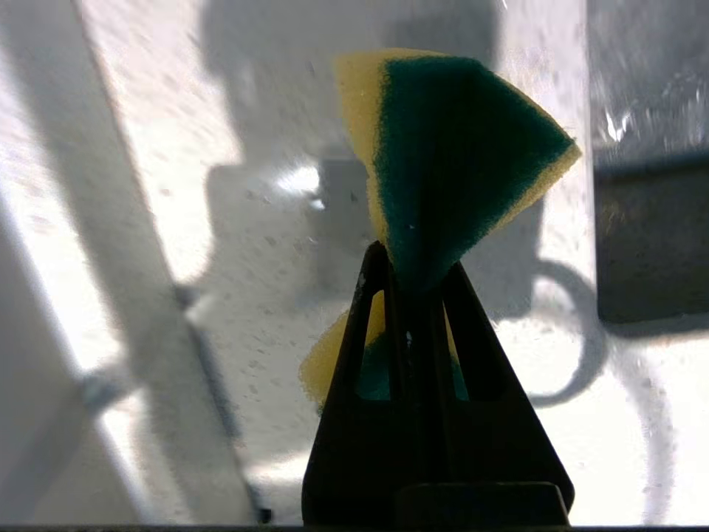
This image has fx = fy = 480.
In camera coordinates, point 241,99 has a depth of 164 millimetres.
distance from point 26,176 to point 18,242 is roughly 19 millimetres
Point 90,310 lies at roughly 148 millimetres from the camera.
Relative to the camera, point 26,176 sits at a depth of 133 millimetres.
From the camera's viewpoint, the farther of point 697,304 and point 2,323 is point 697,304.
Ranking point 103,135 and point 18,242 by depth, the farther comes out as point 103,135.
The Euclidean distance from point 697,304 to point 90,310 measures 223 millimetres.
